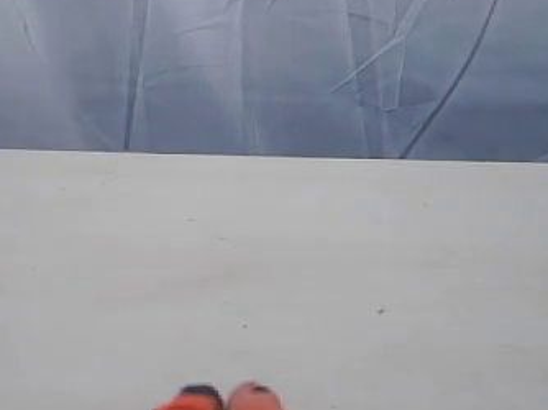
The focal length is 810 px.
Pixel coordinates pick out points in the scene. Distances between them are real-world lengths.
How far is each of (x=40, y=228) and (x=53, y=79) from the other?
0.863 feet

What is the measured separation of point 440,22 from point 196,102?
24.4 cm

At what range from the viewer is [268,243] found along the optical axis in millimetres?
561

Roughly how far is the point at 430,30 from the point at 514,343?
39.3 centimetres

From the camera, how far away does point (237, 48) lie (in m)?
0.78

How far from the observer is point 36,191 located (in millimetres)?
620

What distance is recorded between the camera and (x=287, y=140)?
0.83 metres

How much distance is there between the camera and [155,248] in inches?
21.57

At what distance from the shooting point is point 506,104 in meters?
0.81

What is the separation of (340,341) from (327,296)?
0.05 meters

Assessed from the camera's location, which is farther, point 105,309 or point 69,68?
point 69,68

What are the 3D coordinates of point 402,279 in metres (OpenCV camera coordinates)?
(0.083, 0.048, 0.525)

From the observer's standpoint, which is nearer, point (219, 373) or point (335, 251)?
point (219, 373)

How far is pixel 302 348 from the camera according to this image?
455mm

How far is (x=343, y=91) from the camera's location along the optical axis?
0.80 meters

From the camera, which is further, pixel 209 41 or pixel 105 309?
pixel 209 41

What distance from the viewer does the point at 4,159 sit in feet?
2.20

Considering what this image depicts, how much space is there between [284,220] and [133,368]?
19.6cm

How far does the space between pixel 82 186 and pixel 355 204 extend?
0.21 m

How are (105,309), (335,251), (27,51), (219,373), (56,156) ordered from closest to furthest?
(219,373) < (105,309) < (335,251) < (56,156) < (27,51)

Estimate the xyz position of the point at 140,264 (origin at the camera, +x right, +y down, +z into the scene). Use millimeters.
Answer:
(-88, 40, 527)

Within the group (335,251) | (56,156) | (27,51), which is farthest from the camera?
(27,51)

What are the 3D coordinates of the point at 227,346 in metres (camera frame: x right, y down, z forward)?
(-0.026, 0.080, 0.453)
